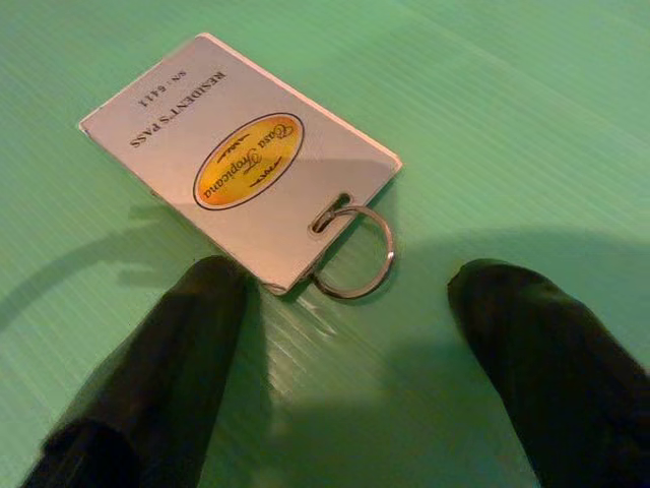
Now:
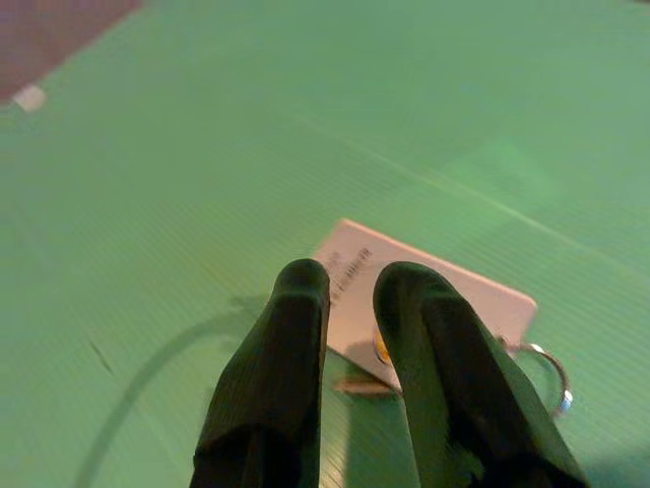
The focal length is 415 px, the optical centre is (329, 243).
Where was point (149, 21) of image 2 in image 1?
out of view
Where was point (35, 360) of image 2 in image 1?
out of view
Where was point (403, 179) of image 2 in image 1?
out of view
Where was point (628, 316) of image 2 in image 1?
[487, 92]
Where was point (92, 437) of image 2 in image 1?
out of view
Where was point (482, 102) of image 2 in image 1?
out of view
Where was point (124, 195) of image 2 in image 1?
out of view
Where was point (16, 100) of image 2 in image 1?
out of view
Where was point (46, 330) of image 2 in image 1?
out of view
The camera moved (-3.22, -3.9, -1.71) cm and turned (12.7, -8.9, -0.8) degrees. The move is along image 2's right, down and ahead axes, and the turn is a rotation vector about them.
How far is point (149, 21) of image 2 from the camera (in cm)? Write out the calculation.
Same point in image 1: out of view, so can't triangulate
Estimated depth ≈ 30.5 cm
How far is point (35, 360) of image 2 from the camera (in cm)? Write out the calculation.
Same point in image 1: out of view, so can't triangulate
Estimated depth ≈ 17.0 cm
